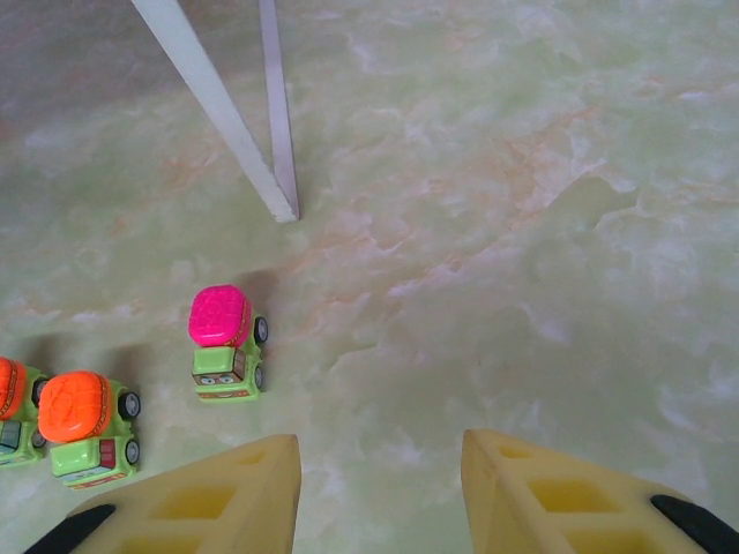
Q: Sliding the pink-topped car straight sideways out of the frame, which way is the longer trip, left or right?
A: right
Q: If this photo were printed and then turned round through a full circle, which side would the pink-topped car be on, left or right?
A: left
